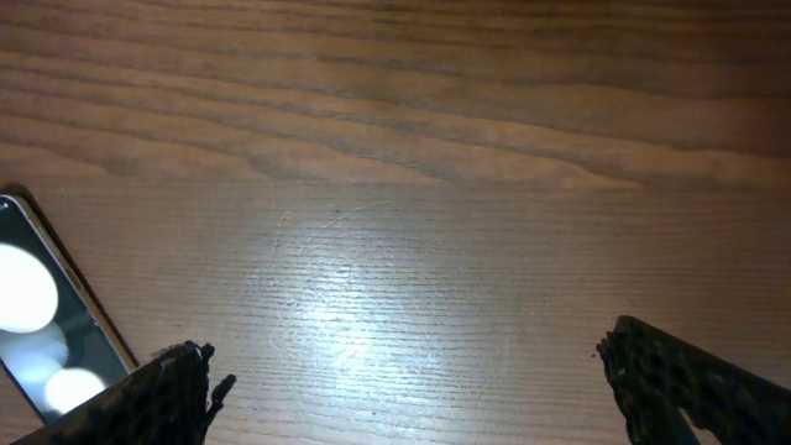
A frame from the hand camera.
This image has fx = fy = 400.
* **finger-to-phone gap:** 9.7 inches
